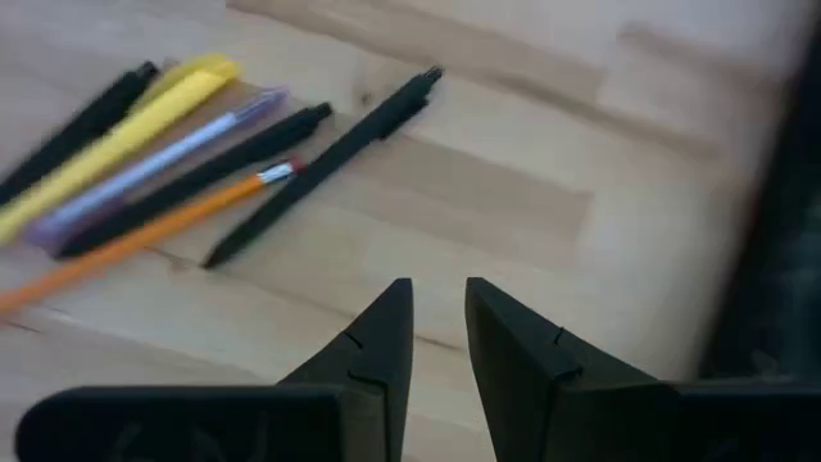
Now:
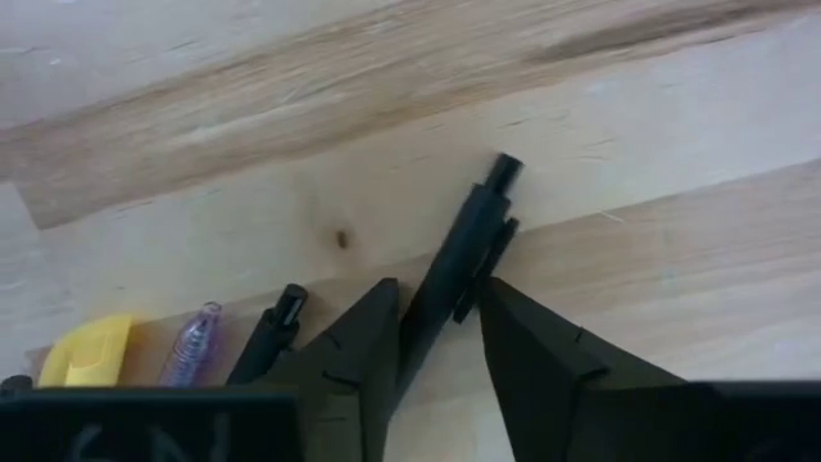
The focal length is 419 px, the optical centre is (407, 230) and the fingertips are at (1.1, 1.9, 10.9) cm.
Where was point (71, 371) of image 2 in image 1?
[185, 80]
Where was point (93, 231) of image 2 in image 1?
[251, 21]
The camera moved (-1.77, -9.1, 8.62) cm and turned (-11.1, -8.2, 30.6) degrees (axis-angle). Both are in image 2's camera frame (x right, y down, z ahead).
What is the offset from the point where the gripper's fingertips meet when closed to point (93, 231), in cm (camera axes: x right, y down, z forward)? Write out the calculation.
In image 1: (251, 21)
Lens distortion: small
With the camera's turn undone = (251, 21) rotated by (11.1, 8.2, -30.6) degrees = (195, 32)
Disparity in y = 32 − 231 = -199 px
Pixels from centre = 32 − 230 = -198 px
Depth = (focal length × move down − pixels from centre × move ahead) / disparity = (419 × (-9.1) − (-198) × 8.62) / (-199) = (-3812.9 − (-1706.76)) / (-199) = -2106.14 / (-199) = 10.6 cm
Right of the camera ≈ -8.1 cm
Down from the camera ≈ 0.0 cm
Offset = (right, down, depth) − fingertips = (-8.1, 0.0, 10.6) − (1.1, 1.9, 10.9) = (-9.2, -1.9, -0.3) cm
If I closed now, would that point be between the fingertips? no
